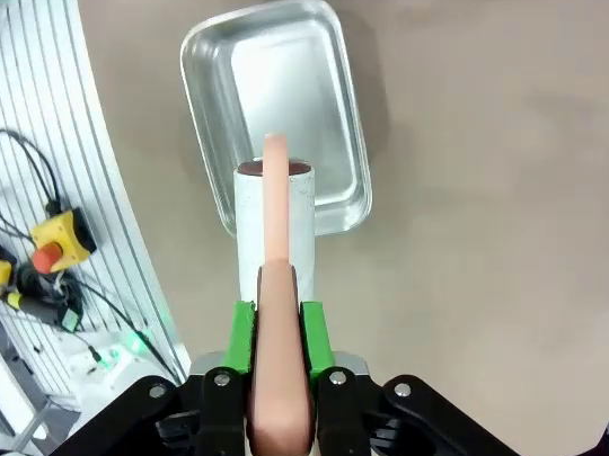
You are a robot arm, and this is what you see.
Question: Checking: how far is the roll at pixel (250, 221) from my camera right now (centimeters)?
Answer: About 20.1 centimeters

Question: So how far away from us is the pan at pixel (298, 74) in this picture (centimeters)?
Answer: About 34.0 centimeters

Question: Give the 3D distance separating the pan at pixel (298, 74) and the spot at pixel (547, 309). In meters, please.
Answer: About 0.368 meters

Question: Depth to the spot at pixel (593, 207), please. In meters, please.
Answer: About 0.355 meters

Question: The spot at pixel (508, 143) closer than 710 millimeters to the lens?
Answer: Yes

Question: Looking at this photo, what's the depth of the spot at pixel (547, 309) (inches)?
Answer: About 15.9 inches

